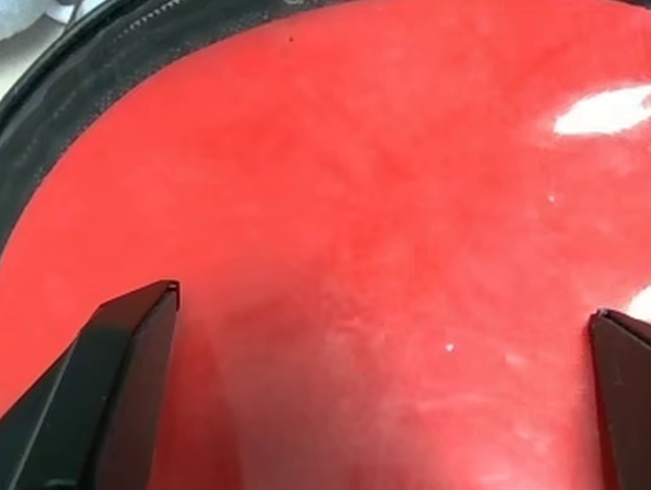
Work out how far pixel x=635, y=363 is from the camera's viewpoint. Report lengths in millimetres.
110

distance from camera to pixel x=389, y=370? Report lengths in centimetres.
12.7

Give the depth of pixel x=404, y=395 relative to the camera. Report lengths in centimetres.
12.5

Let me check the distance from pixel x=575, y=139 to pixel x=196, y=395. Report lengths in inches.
3.3

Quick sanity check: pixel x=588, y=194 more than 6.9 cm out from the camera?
Yes.

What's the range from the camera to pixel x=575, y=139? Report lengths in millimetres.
141

